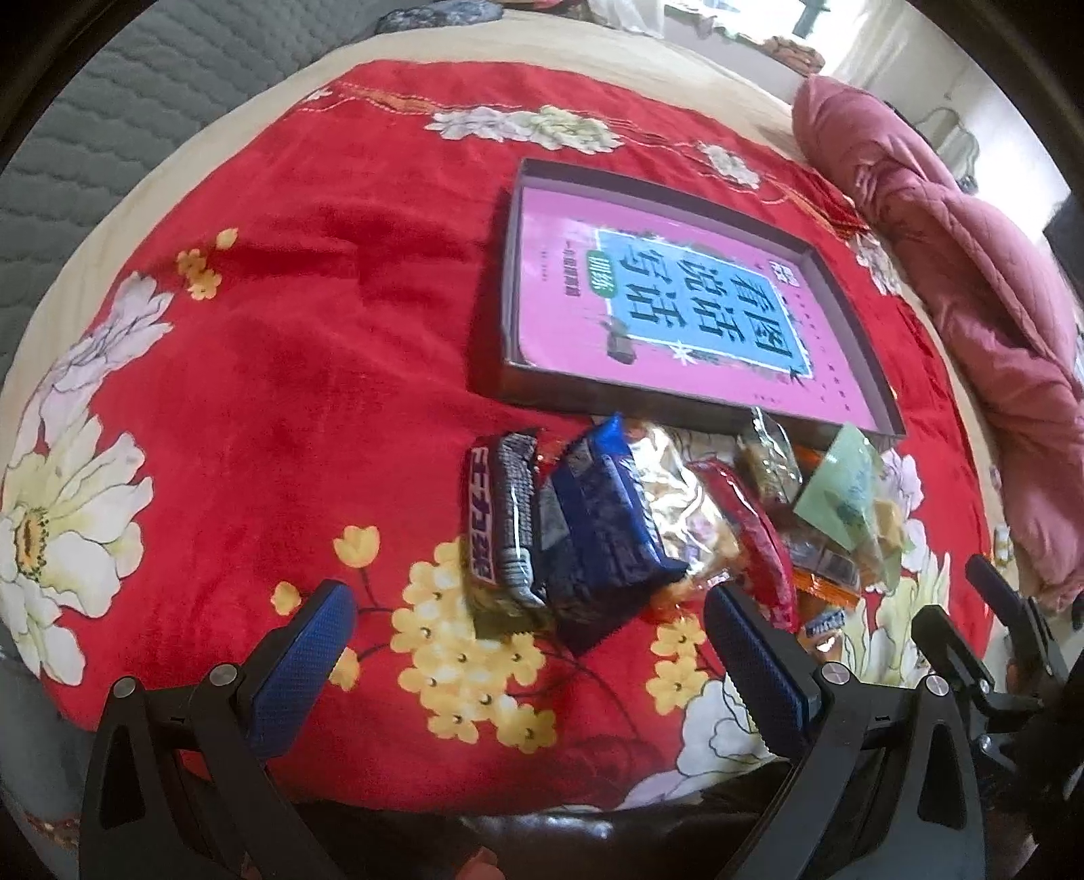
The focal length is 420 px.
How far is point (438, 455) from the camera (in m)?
0.178
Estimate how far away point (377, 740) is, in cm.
12.5
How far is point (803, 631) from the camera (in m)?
0.172
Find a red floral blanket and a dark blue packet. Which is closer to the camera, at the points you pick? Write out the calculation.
Red floral blanket: pixel (261, 420), depth ≈ 16.9 cm
Dark blue packet: pixel (603, 557), depth ≈ 13.7 cm
Depths: 13.7 < 16.9
Closer: dark blue packet
